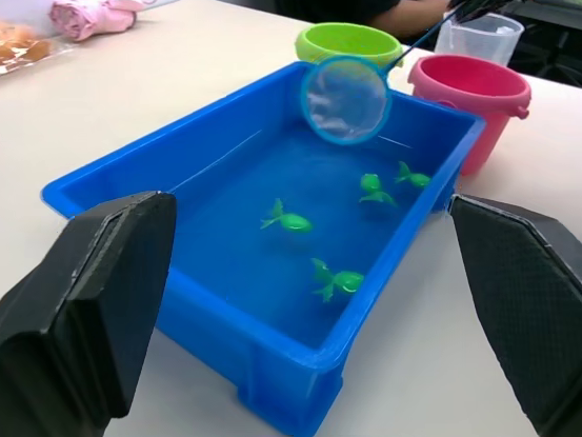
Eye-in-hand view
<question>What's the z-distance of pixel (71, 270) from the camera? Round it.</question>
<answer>6 cm</answer>
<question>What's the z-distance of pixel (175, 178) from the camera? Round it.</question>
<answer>31 cm</answer>
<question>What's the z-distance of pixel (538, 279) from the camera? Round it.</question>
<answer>7 cm</answer>
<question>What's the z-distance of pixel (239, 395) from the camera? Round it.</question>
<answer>22 cm</answer>
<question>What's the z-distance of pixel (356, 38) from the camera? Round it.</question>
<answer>45 cm</answer>
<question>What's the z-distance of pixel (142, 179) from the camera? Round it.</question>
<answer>28 cm</answer>
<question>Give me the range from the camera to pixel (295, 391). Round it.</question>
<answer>18 cm</answer>
